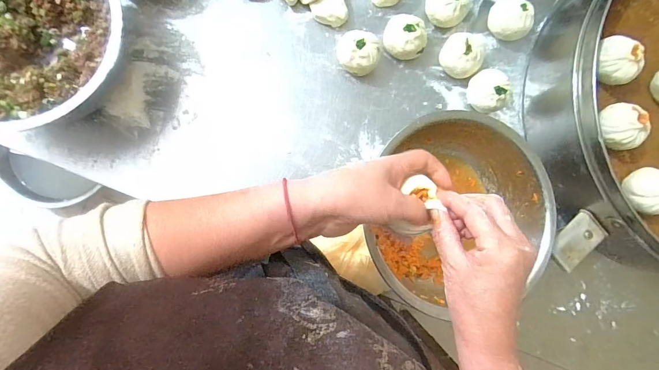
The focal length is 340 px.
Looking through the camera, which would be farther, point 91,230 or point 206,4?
point 206,4

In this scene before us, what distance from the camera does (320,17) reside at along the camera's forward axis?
0.478 m

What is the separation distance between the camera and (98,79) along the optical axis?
0.362 meters

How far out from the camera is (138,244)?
0.238 meters

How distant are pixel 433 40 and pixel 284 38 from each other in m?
0.222

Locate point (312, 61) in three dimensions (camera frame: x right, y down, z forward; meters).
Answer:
(-0.025, -0.180, 0.489)

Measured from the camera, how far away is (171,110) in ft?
1.514

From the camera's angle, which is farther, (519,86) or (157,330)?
(519,86)

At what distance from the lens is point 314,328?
20.4 cm

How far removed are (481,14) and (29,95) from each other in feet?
2.028

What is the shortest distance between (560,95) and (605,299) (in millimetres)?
327

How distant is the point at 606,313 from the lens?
0.522m

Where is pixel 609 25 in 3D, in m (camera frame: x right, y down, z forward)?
(0.385, -0.220, 0.463)

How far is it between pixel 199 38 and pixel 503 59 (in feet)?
1.490

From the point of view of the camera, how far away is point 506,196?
1.560 ft

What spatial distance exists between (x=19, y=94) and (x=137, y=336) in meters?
0.402

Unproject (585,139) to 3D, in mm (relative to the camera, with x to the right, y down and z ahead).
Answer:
(322, -58, 423)

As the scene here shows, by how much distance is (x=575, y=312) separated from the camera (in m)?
0.516

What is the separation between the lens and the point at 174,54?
0.462m

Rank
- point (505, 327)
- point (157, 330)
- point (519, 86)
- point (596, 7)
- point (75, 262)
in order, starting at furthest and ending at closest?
point (519, 86) → point (596, 7) → point (505, 327) → point (75, 262) → point (157, 330)

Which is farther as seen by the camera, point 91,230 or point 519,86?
point 519,86

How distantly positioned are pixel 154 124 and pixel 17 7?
0.697 ft

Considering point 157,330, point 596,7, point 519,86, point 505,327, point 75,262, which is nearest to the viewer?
point 157,330
